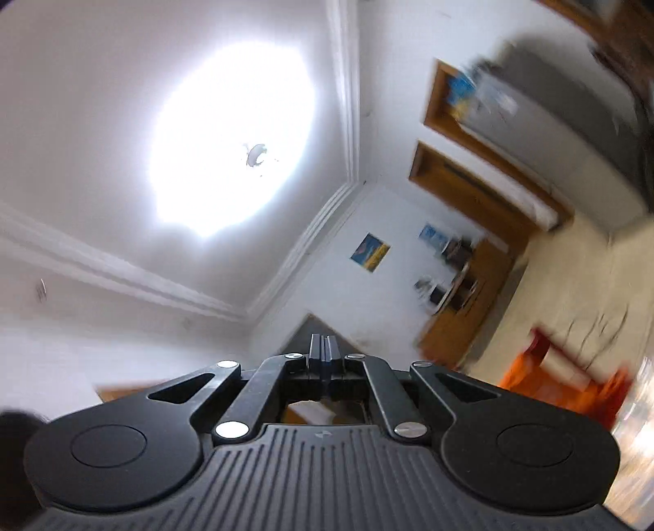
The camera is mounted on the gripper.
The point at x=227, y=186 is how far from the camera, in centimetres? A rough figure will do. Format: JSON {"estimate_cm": 236}
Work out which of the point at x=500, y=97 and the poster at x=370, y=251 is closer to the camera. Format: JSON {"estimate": "point at x=500, y=97"}
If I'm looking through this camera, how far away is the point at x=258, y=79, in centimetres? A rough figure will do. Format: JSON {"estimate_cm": 188}
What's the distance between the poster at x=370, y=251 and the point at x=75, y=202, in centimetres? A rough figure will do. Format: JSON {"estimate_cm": 361}
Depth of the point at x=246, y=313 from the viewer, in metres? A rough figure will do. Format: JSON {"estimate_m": 4.16}
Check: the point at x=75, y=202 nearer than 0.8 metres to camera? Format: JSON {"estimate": false}
